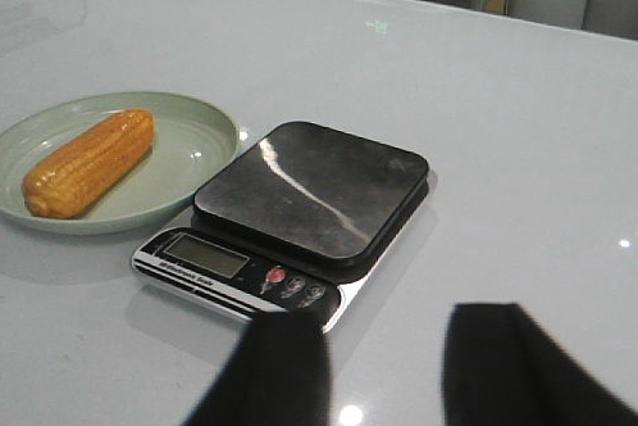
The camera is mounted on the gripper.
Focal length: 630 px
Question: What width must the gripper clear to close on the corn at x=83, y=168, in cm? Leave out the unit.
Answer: 4.5

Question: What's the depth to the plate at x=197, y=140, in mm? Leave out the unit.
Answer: 563

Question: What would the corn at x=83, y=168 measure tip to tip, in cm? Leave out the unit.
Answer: 12.6

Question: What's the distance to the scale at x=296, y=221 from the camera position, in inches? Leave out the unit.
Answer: 16.8

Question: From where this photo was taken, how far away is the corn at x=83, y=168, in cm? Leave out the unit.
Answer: 46.5

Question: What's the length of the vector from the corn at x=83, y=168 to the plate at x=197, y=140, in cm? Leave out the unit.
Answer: 11.6

